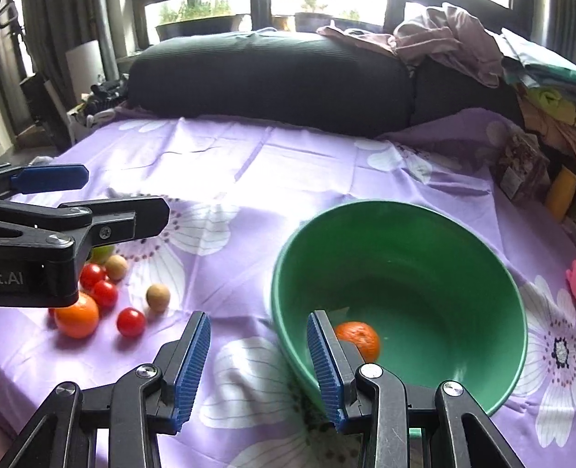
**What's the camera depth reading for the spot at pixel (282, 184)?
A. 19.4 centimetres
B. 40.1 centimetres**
B

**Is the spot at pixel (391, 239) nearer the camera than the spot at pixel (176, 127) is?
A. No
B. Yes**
B

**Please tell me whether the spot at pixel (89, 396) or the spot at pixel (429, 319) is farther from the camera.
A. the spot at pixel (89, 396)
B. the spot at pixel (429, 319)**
B

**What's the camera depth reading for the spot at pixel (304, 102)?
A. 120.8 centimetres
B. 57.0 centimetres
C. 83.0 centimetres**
B

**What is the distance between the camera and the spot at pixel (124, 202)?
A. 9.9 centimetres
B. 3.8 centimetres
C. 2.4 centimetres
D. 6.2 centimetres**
A

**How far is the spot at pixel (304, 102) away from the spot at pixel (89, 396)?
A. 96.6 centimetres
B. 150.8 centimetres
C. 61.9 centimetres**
C

